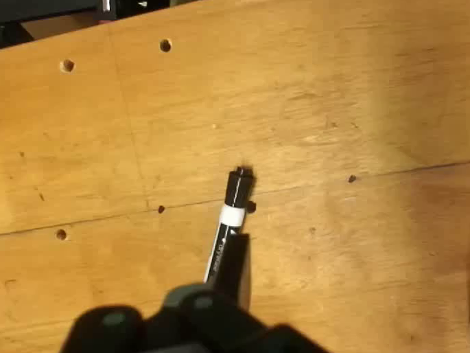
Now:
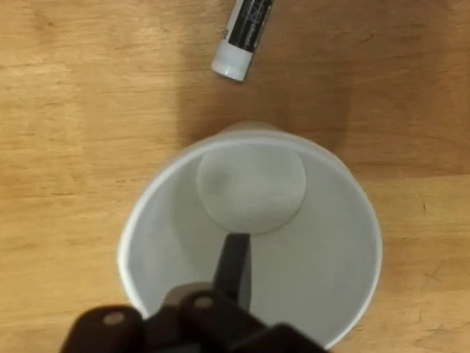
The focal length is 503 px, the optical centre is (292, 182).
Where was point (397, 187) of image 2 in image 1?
out of view
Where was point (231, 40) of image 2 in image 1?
hidden
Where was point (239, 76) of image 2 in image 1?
hidden
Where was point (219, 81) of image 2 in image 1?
hidden
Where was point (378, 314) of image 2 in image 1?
out of view
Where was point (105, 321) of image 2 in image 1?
on the gripper
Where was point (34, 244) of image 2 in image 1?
out of view
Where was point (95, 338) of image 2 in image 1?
on the gripper
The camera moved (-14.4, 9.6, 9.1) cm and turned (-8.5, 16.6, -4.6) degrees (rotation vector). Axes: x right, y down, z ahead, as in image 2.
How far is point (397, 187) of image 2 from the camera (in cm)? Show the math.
In image 1: out of view, so can't triangulate
Estimated depth ≈ 29.9 cm
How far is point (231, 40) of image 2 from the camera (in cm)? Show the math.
In image 1: hidden, so can't triangulate
Estimated depth ≈ 25.2 cm
